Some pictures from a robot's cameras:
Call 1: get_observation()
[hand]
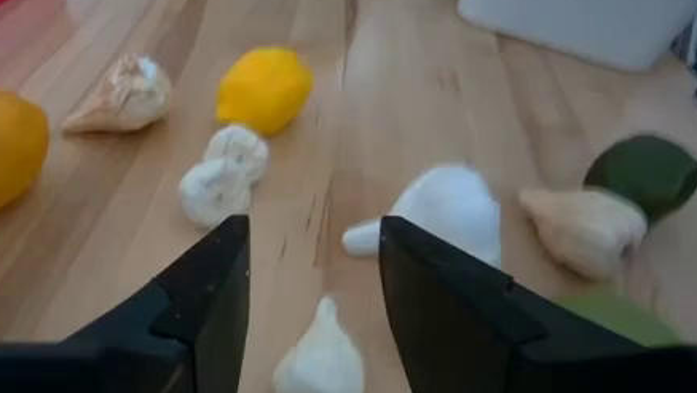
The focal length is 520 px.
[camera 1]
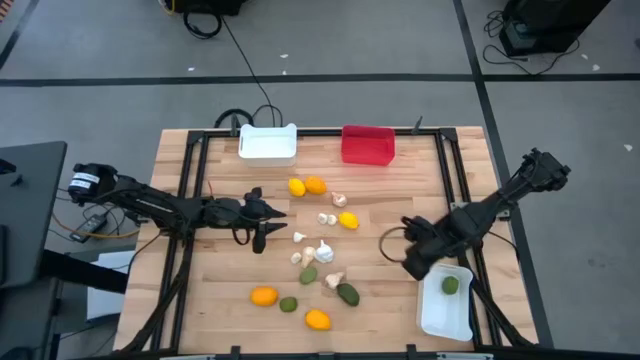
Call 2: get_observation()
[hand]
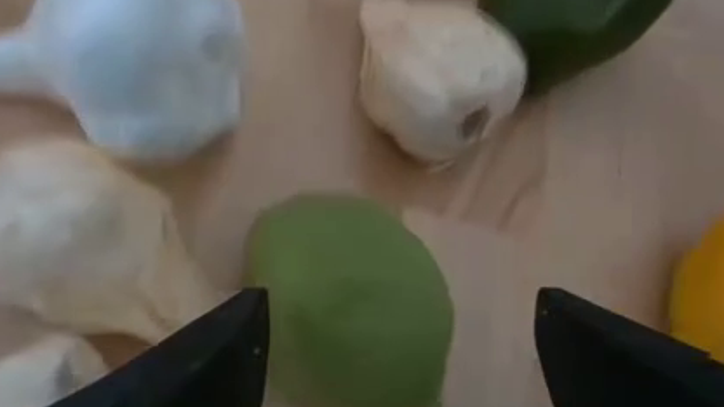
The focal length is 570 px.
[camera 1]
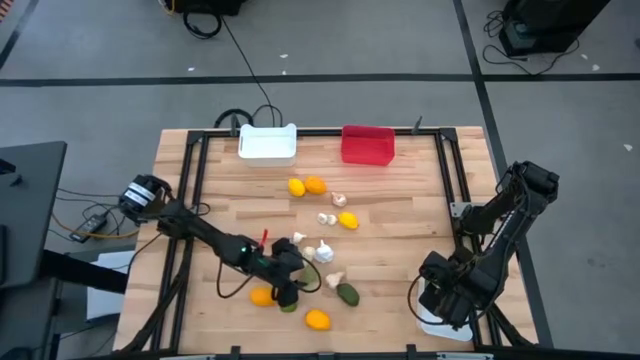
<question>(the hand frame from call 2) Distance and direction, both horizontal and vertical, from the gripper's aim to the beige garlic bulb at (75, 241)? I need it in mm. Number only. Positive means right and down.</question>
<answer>-77, -5</answer>
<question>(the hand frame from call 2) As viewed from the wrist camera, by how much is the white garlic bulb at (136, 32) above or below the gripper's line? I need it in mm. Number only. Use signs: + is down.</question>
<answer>-52</answer>
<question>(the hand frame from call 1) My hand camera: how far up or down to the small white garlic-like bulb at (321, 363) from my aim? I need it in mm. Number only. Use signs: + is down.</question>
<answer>86</answer>
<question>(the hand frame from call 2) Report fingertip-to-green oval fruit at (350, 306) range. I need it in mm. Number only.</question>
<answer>19</answer>
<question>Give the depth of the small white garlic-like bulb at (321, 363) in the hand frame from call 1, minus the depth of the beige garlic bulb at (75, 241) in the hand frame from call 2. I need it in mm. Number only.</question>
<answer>61</answer>
